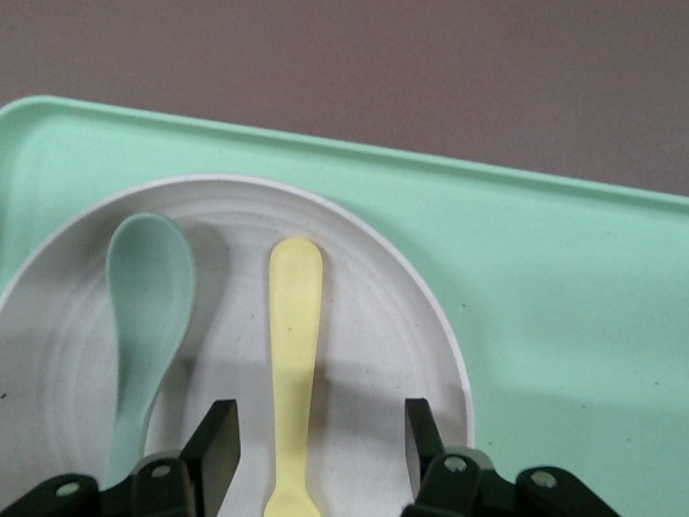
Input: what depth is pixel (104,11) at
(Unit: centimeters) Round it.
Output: about 21 centimeters
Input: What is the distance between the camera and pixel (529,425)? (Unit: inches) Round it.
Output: about 8 inches
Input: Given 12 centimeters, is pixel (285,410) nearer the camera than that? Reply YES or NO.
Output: NO
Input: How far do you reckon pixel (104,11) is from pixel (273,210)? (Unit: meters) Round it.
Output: about 0.12 meters
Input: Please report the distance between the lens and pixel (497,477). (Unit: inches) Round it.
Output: about 5 inches
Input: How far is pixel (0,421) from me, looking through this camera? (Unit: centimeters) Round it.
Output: about 19 centimeters
